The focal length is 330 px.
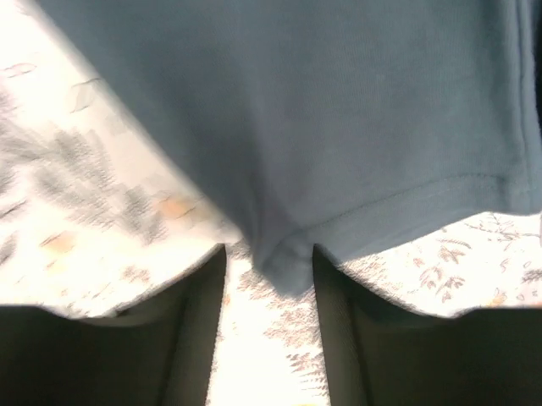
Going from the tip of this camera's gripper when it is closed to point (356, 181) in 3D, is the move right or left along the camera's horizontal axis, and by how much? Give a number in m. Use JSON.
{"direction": "right", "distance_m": 0.039}

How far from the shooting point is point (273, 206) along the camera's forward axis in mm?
149

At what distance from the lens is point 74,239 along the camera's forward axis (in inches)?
6.03

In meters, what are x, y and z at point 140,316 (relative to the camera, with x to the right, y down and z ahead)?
(-0.027, 0.023, 0.068)

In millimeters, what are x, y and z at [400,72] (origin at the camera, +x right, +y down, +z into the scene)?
(44, -46, 114)

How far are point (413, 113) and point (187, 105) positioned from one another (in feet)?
0.275

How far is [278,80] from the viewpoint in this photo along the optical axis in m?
0.113

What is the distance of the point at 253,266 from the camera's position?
0.579 ft

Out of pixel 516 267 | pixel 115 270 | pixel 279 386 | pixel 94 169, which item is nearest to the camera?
pixel 94 169

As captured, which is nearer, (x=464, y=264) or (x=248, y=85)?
(x=248, y=85)

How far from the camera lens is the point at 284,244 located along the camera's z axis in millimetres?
166

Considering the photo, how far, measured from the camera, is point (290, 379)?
290 millimetres

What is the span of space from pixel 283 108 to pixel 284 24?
2.8 cm

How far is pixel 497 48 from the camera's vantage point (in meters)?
0.110

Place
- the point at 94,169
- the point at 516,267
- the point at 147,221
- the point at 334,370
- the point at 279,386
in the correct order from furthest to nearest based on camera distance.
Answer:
the point at 279,386, the point at 516,267, the point at 147,221, the point at 94,169, the point at 334,370

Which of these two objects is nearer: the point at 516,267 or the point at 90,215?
the point at 90,215

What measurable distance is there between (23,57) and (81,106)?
0.064 ft

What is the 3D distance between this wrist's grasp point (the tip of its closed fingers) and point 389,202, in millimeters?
59

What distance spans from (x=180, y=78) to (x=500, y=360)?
4.24 inches

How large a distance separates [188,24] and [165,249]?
0.103 m

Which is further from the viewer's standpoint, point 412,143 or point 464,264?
point 464,264

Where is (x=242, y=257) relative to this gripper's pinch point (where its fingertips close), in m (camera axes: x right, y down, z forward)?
(-0.013, 0.007, 0.021)

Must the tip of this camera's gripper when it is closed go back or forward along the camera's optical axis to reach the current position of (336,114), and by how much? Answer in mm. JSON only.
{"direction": "back", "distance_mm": 25}

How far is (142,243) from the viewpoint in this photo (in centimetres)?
15.8

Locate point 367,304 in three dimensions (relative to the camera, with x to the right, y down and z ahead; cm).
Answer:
(2.3, 2.4, 8.0)

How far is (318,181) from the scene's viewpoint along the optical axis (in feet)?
0.472

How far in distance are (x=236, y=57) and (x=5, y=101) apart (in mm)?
77
